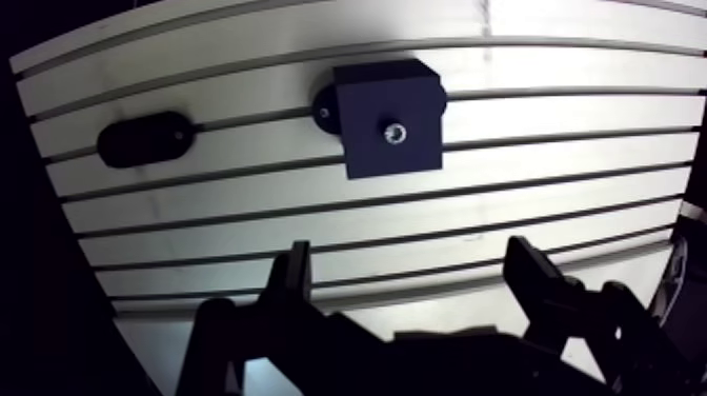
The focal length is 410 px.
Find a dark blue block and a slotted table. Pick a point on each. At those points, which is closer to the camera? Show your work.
Dark blue block: at (387, 115), depth ≈ 28.3 cm
Slotted table: at (421, 211), depth ≈ 40.8 cm
Depths: 28.3 < 40.8
Closer: dark blue block
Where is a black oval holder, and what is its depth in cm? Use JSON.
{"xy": [142, 138], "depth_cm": 34.0}
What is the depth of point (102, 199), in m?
0.388
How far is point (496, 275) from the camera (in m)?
0.458
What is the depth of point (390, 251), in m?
0.432
